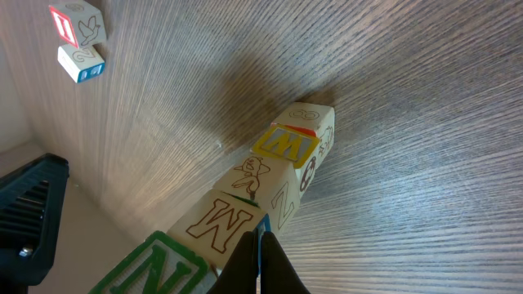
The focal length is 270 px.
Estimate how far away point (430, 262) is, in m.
0.194
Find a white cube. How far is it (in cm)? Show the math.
Position in the image: (82, 62)
Endpoints: (66, 71), (93, 49)
Size in pixels = sqrt((93 - 66)**2 + (71 - 49)**2) = 35 px
Actual size ~ 3.8 cm
Distance from the camera = focal length * actual size / size in pixels = 270 * 3.8 / 35 = 29.3 cm
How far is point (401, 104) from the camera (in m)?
0.144
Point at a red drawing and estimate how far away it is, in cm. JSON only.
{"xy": [253, 167], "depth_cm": 13.0}
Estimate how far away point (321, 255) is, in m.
0.268
